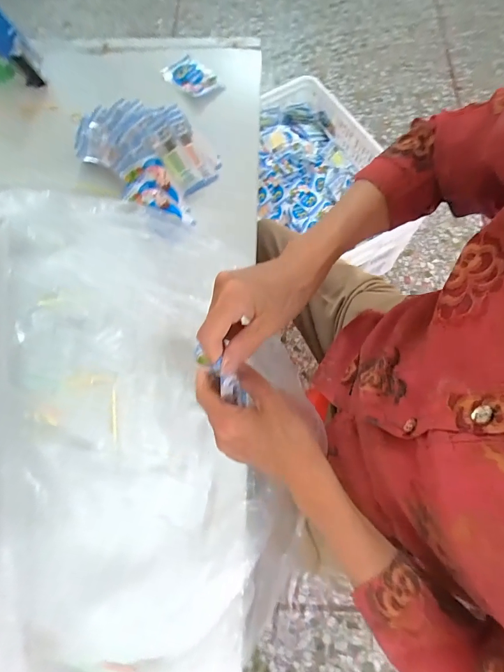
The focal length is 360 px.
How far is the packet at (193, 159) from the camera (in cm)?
54.3
